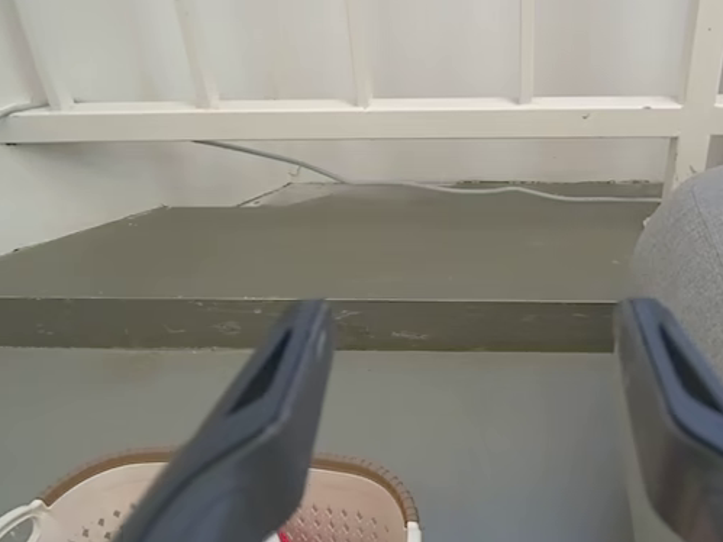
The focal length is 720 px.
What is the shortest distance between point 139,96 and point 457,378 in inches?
23.67

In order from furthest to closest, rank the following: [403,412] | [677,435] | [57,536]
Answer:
[403,412], [57,536], [677,435]

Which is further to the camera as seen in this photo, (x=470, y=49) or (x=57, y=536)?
(x=470, y=49)

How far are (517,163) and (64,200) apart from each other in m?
0.665

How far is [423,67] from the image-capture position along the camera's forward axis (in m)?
1.042

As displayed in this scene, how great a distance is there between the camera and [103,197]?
42.41 inches

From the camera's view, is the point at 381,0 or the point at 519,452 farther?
the point at 381,0

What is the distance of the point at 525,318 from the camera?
32.30 inches

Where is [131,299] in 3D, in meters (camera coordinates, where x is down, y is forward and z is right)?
(0.034, 0.905, -0.277)

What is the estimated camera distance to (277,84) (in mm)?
1092

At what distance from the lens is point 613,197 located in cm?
100.8

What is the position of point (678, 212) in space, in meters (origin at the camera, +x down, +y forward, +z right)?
(-0.042, 0.490, 0.230)

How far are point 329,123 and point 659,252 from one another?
492mm

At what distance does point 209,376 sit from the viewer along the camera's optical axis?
872mm

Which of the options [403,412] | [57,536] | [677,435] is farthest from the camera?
[403,412]

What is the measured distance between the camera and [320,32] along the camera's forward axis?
1.041 m

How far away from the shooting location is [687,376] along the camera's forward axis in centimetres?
8.8

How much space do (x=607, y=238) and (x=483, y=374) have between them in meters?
0.267

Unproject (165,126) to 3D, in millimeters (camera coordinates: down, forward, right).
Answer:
(-182, 924, -242)

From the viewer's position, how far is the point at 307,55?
3.490 ft

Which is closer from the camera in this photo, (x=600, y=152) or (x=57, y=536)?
(x=57, y=536)

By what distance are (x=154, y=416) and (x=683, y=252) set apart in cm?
60.4

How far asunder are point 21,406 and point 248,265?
30.5 centimetres
